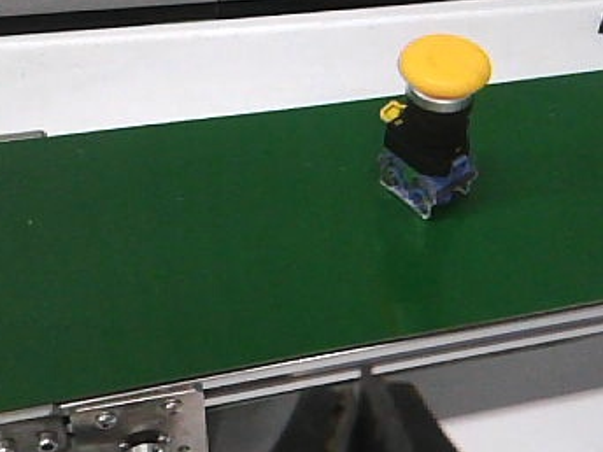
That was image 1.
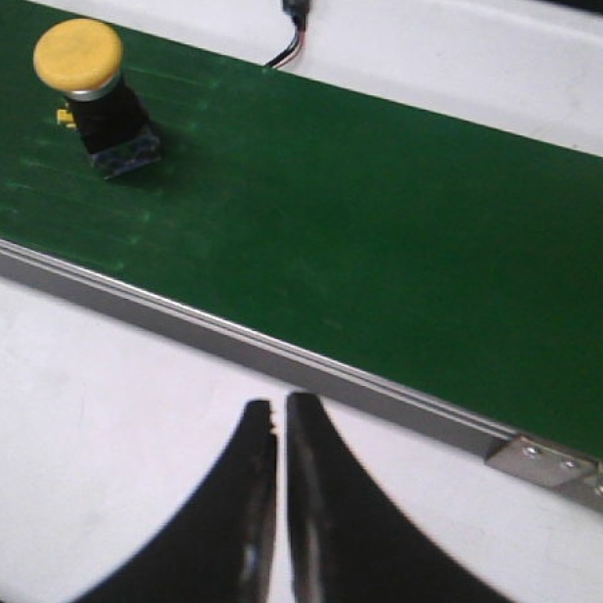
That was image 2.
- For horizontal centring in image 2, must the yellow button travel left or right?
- Right
